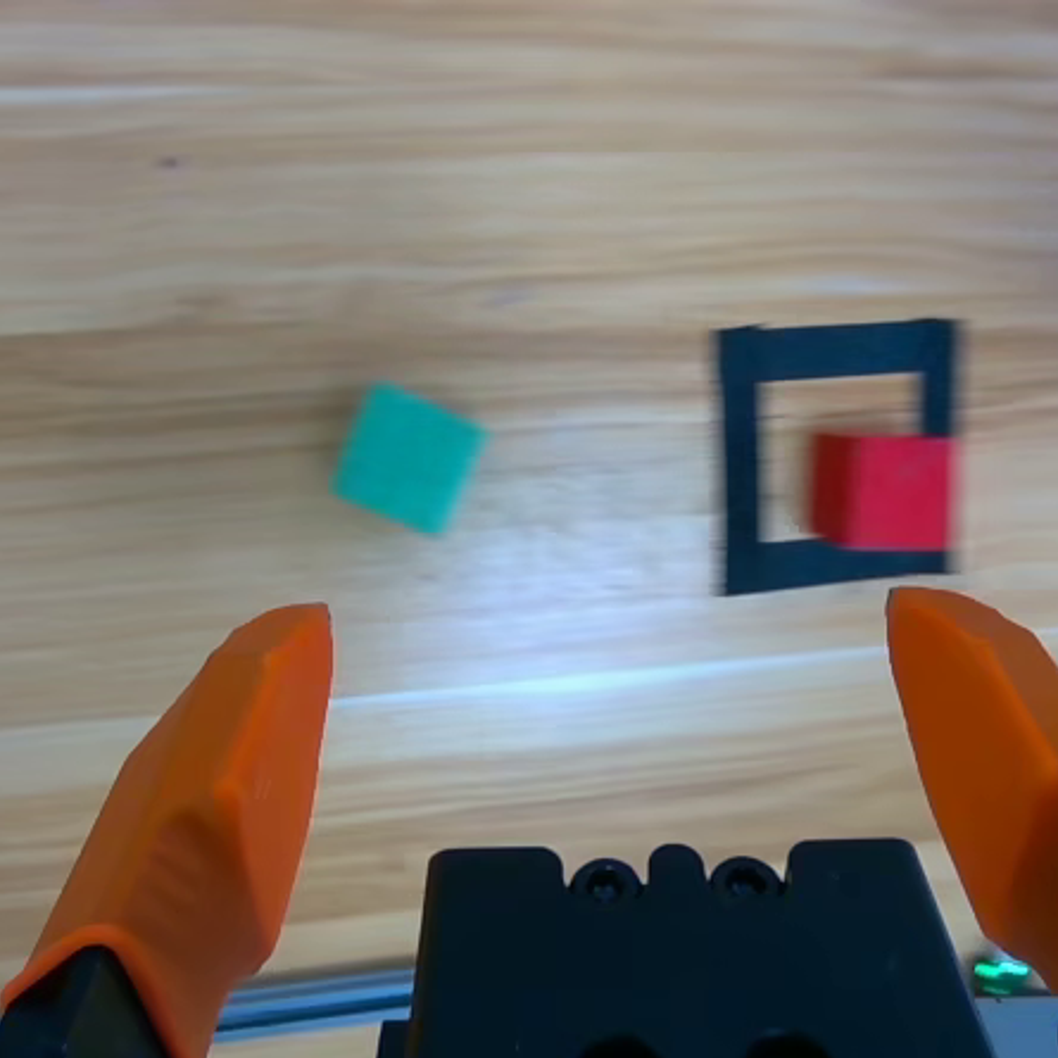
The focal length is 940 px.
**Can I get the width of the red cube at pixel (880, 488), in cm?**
5.2

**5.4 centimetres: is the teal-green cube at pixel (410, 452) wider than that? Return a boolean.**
false

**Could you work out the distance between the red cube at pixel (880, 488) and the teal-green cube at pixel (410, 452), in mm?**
165

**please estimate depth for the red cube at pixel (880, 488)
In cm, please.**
33.1

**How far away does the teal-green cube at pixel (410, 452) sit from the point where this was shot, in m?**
0.304

